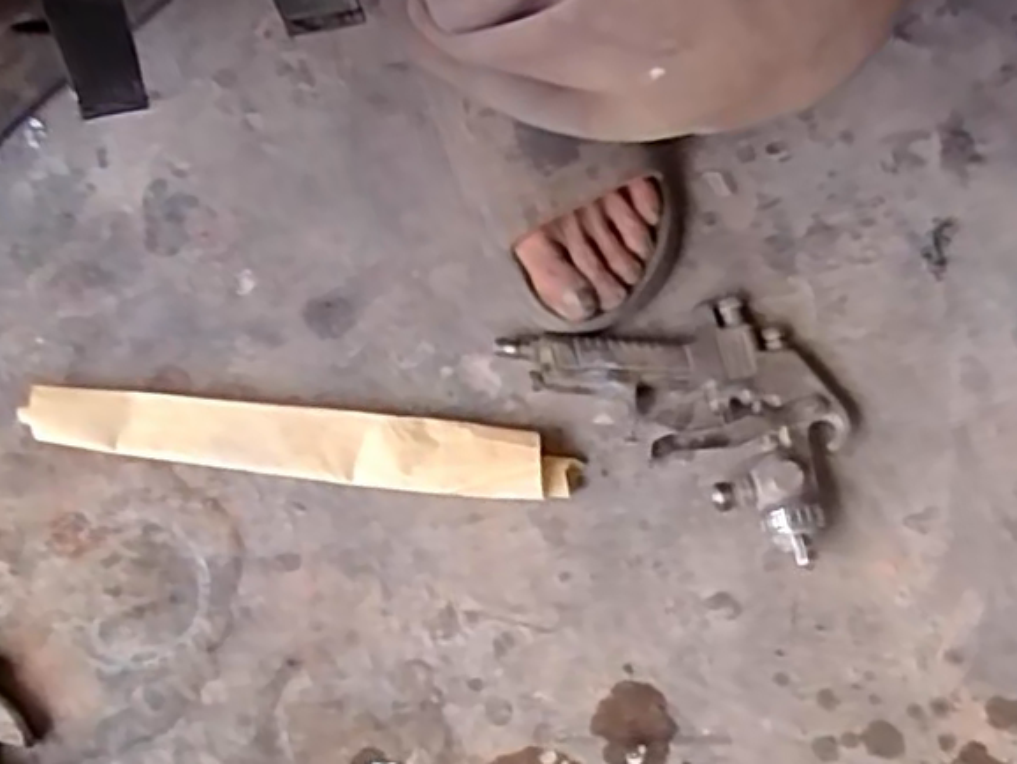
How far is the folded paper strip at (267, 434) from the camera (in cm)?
59.4
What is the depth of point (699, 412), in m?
0.586
